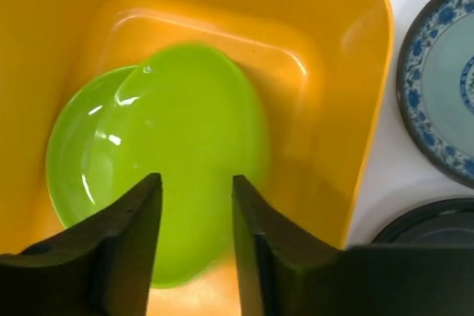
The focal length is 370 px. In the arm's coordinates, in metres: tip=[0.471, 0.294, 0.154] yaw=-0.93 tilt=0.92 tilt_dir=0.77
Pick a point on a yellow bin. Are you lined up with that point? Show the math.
Yellow bin: at (62, 3)
Going straight down, the gripper lands at: (223, 171)
Offset right in the image ≈ -0.102 m
Offset up in the image ≈ 0.107 m
Image right, in the arm's axes = (cos(yaw), sin(yaw)) = (cos(-0.93), sin(-0.93)) = (0.598, -0.802)
Image up, in the arm's axes = (-sin(yaw), cos(yaw)) = (0.802, 0.598)
Move = offset right * image right + offset up * image up = -0.102 * (0.598, -0.802) + 0.107 * (0.802, 0.598) = (0.025, 0.146) m
Goal = tip + move = (0.471, 0.294) + (0.025, 0.146) = (0.496, 0.440) m
Length of the move = sqrt(0.025^2 + 0.146^2) = 0.148 m
Lined up (within 0.02 m)? 0.148 >= 0.02, so no
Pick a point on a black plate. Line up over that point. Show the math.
Black plate: at (451, 222)
Going straight down, the gripper lands at: (223, 171)
Offset right in the image ≈ 0.146 m
Offset up in the image ≈ -0.034 m
Image right, in the arm's axes = (cos(yaw), sin(yaw)) = (cos(-0.93), sin(-0.93)) = (0.598, -0.802)
Image up, in the arm's axes = (-sin(yaw), cos(yaw)) = (0.802, 0.598)
Move = offset right * image right + offset up * image up = 0.146 * (0.598, -0.802) + (-0.034) * (0.802, 0.598) = (0.060, -0.137) m
Goal = tip + move = (0.471, 0.294) + (0.060, -0.137) = (0.531, 0.157) m
Length of the move = sqrt(0.060^2 + (-0.137)^2) = 0.150 m
Already lined up (within 0.02 m)? 0.150 >= 0.02, so no
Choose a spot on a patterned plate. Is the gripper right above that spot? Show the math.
Patterned plate: at (449, 76)
Going straight down, the gripper lands at: (223, 171)
Offset right in the image ≈ 0.149 m
Offset up in the image ≈ 0.063 m
Image right, in the arm's axes = (cos(yaw), sin(yaw)) = (cos(-0.93), sin(-0.93)) = (0.598, -0.802)
Image up, in the arm's axes = (-sin(yaw), cos(yaw)) = (0.802, 0.598)
Move = offset right * image right + offset up * image up = 0.149 * (0.598, -0.802) + 0.063 * (0.802, 0.598) = (0.140, -0.082) m
Goal = tip + move = (0.471, 0.294) + (0.140, -0.082) = (0.611, 0.212) m
Length of the move = sqrt(0.140^2 + (-0.082)^2) = 0.162 m
Lined up (within 0.02 m)? 0.162 >= 0.02, so no
